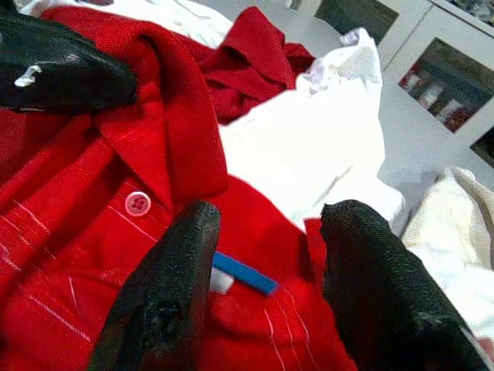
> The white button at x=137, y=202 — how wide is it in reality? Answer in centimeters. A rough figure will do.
1
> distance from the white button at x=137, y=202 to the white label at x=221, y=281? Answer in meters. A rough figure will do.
0.05
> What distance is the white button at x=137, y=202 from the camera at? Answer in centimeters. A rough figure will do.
15
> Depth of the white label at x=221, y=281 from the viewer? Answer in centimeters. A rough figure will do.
14
